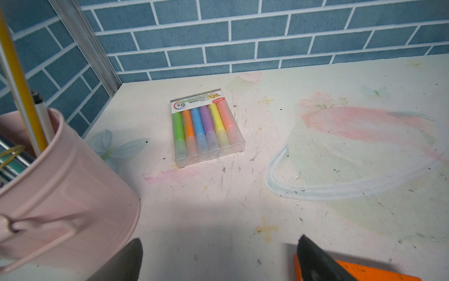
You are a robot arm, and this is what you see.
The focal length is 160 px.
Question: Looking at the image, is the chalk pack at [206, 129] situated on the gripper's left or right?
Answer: Left, judging by the image.

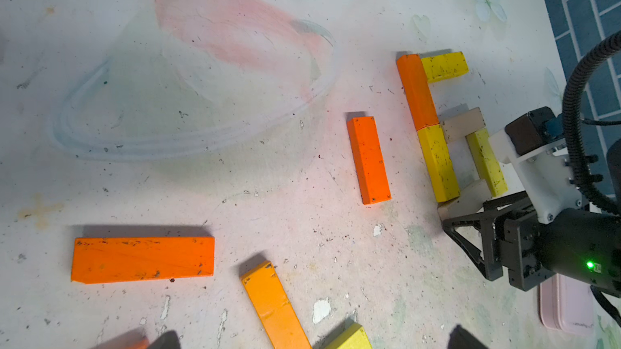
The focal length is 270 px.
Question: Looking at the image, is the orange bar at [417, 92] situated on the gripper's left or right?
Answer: Right, judging by the image.

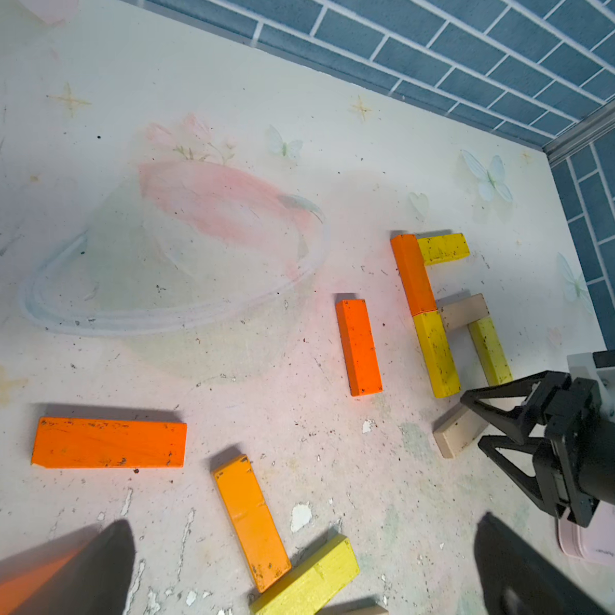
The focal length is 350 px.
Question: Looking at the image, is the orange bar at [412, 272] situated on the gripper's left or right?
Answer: Right, judging by the image.

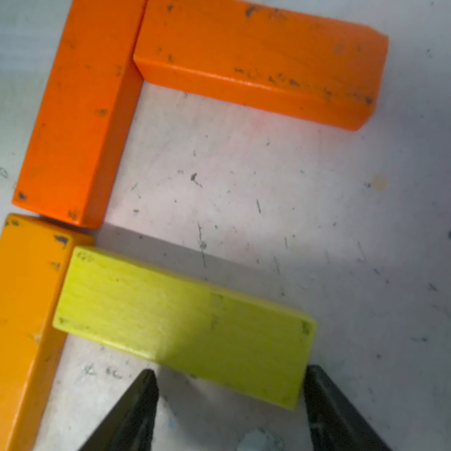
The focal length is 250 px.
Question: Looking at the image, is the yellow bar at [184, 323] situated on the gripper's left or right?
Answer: Left, judging by the image.

